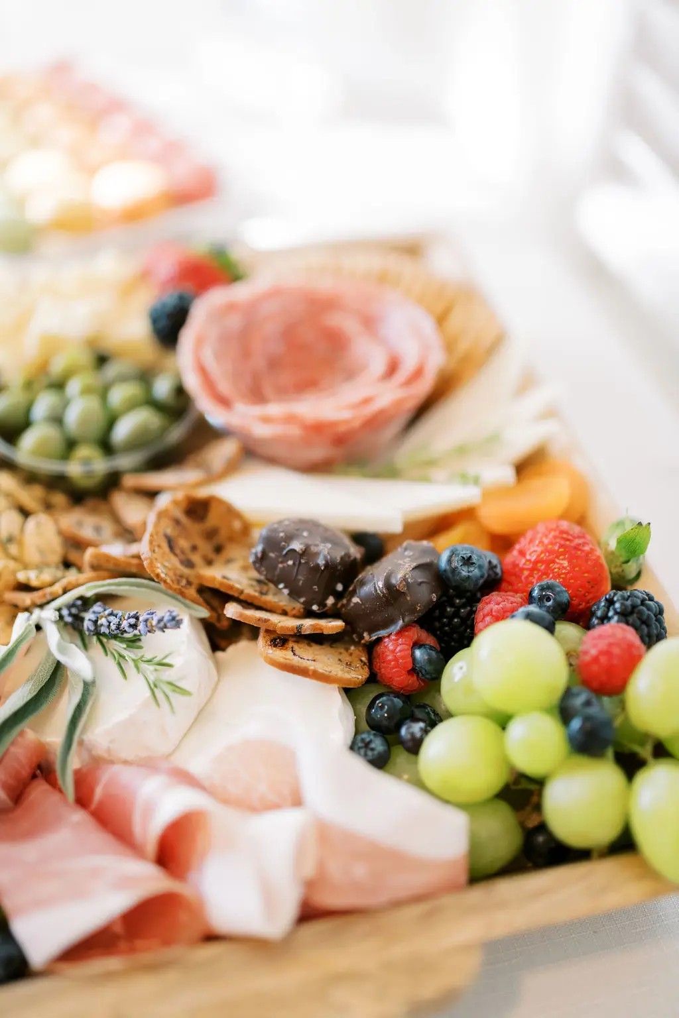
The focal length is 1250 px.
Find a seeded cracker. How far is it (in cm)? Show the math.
Location: (189, 468)
Opposite edges: (125, 490), (243, 451)
Size in pixels = √((243 - 125)² + (490 - 451)²) = 124 px
Physical size ≈ 3.9 cm
Depth = focal length × physical size / size in pixels = 1250 × 3.9 / 124 = 39.3 cm
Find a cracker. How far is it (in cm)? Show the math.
Location: (207, 553)
Opposite edges: (152, 512), (302, 614)
Size in pixels = √((302 - 152)² + (614 - 512)²) = 181 px
Physical size ≈ 5.2 cm
Depth = focal length × physical size / size in pixels = 1250 × 5.2 / 181 = 35.9 cm
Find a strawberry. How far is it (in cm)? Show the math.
Location: (558, 564)
Opposite edges: (511, 549), (610, 581)
Size in pixels = √((610 - 511)² + (581 - 549)²) = 104 px
Physical size ≈ 2.8 cm
Depth = focal length × physical size / size in pixels = 1250 × 2.8 / 104 = 33.7 cm
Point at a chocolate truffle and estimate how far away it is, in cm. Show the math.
Location: (308, 561)
Opposite edges: (258, 541), (352, 579)
Size in pixels = √((352 - 258)² + (579 - 541)²) = 101 px
Physical size ≈ 2.8 cm
Depth = focal length × physical size / size in pixels = 1250 × 2.8 / 101 = 34.7 cm
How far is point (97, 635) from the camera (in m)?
0.334
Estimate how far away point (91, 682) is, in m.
0.325
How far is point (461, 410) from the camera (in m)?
0.419
